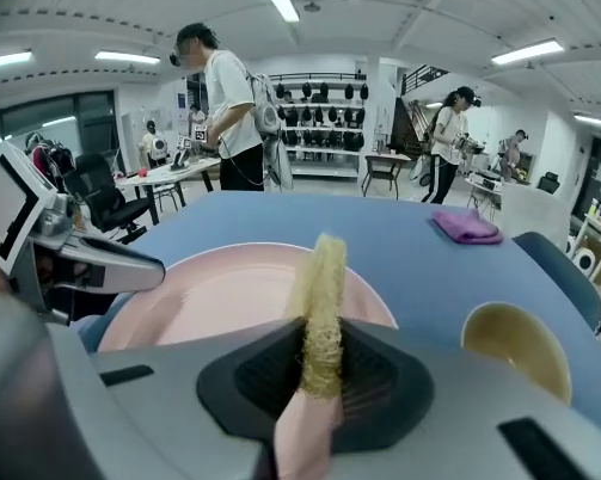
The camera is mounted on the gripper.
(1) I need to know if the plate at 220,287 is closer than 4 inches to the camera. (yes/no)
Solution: No
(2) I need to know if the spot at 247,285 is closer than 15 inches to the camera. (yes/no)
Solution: Yes
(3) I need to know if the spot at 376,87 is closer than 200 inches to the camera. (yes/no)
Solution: Yes
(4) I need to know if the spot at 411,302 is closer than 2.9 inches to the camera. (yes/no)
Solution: No
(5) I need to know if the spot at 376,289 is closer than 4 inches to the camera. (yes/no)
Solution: No
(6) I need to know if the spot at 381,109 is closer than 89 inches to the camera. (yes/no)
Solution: No
